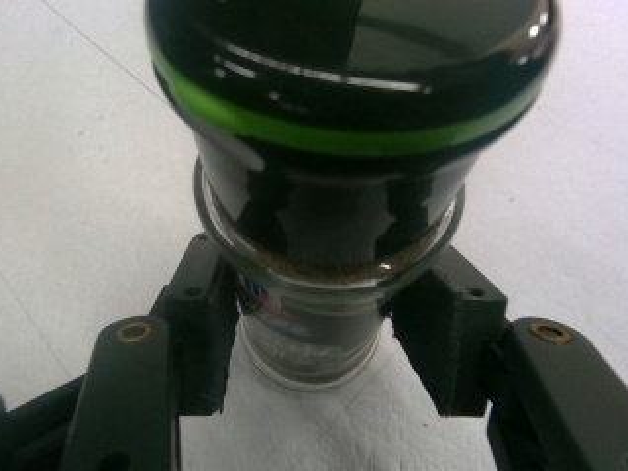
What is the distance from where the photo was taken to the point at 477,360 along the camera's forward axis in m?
0.07

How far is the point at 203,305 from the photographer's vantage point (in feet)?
0.23

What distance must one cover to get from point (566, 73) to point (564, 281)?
110 millimetres

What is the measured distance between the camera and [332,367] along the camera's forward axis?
0.10 m

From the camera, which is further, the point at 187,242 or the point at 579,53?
the point at 579,53

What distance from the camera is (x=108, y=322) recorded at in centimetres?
13.3

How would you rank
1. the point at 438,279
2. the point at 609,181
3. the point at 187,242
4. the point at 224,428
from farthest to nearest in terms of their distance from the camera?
the point at 609,181, the point at 187,242, the point at 224,428, the point at 438,279

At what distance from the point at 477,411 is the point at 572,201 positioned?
120mm

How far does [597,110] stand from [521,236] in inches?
3.14

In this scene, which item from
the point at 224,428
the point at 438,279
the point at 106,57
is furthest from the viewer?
the point at 106,57

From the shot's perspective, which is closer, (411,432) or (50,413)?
(50,413)

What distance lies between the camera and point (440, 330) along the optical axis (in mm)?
78

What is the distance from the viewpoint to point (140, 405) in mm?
51

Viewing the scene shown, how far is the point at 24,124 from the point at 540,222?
0.698 ft

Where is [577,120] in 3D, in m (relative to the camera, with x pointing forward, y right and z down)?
(0.190, 0.111, -0.049)

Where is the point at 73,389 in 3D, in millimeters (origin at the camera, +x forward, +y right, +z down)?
(62, -37, 24)

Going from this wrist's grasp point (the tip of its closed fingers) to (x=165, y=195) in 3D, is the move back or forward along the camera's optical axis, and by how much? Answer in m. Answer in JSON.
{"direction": "forward", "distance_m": 0.047}

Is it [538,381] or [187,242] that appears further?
[187,242]

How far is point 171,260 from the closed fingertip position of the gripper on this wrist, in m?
0.06

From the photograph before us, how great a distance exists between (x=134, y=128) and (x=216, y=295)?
5.18 inches

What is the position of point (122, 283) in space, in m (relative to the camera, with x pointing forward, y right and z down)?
(0.140, -0.065, 0.016)

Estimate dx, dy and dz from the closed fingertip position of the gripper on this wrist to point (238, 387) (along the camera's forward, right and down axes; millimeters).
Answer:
(13, -21, 39)

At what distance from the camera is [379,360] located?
133 mm

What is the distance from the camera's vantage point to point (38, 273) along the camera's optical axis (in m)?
0.14

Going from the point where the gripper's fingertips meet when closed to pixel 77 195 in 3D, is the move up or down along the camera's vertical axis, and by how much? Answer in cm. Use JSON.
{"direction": "up", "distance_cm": 2.2}

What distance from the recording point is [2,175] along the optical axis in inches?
6.33
